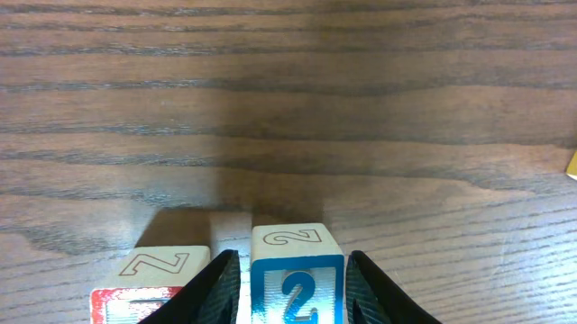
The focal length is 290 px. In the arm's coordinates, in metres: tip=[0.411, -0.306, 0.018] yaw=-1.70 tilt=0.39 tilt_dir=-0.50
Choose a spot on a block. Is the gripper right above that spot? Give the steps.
Block: pixel (297, 257)
Spot straight below the gripper: (287, 265)
Offset right in the image ≈ 0.002 m
Offset up in the image ≈ 0.005 m
Image right, in the arm's axes = (cos(yaw), sin(yaw)) = (cos(-1.70), sin(-1.70)) = (-0.129, -0.992)
Image up, in the arm's axes = (-sin(yaw), cos(yaw)) = (0.992, -0.129)
Move = offset right × image right + offset up × image up = 0.002 × (-0.129, -0.992) + 0.005 × (0.992, -0.129) = (0.005, -0.003) m
New position = tip + move = (0.411, -0.306) + (0.005, -0.003) = (0.416, -0.309) m
Length of the move = √(0.005² + (-0.003)²) = 0.006 m
Lined up (within 0.02 m)? 0.006 < 0.02, so yes
